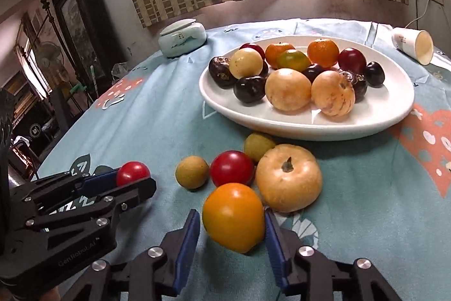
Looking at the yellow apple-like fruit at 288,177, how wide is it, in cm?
4.1

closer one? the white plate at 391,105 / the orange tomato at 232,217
orange tomato

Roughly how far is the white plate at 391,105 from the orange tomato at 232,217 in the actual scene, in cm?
19.3

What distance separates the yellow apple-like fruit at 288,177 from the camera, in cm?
11.4

